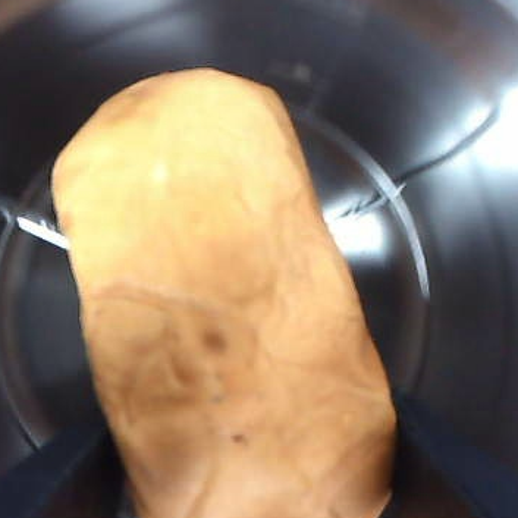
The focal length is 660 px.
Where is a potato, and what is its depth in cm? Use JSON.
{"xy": [239, 376], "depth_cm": 10.3}
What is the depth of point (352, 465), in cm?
10.7
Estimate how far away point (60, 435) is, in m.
0.103
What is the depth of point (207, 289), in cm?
10.4
